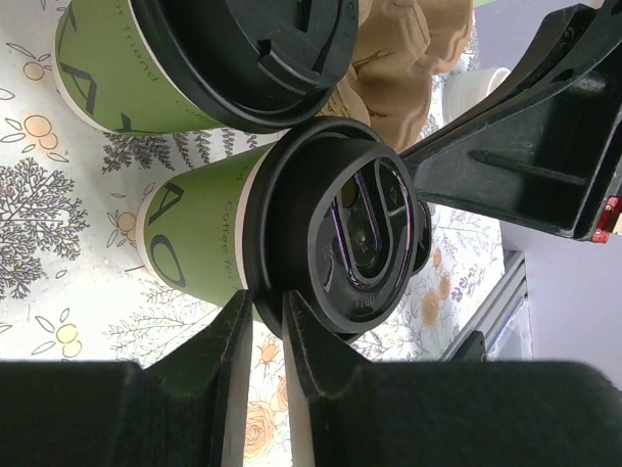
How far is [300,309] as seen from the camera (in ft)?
0.40

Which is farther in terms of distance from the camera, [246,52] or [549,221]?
[549,221]

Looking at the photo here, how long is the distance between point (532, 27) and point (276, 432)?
59.3 cm

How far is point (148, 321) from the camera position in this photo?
9.02 inches

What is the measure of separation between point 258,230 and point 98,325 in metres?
0.12

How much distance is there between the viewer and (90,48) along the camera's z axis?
15.2cm

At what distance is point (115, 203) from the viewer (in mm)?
215

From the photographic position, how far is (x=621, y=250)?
2.123ft

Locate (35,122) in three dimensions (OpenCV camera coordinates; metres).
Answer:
(-0.123, -0.050, 0.186)

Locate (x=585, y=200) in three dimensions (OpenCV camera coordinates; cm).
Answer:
(11.4, -1.4, 19.3)

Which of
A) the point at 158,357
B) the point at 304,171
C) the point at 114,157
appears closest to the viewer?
the point at 304,171

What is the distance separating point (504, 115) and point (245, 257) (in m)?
0.12

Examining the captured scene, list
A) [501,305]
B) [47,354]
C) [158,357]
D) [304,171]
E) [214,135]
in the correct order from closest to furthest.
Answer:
[304,171], [47,354], [158,357], [214,135], [501,305]

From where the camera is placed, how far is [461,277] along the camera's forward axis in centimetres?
54.6

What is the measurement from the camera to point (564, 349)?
75.4 centimetres

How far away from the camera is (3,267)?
17.6cm

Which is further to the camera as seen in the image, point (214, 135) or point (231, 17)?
point (214, 135)

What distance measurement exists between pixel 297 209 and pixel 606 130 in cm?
13.7

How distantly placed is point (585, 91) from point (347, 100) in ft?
0.37

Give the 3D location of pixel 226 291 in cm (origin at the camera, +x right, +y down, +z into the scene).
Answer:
(-3.3, 2.2, 16.5)

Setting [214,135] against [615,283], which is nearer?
[214,135]

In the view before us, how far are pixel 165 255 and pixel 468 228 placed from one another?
447 mm

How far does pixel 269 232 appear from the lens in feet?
0.48
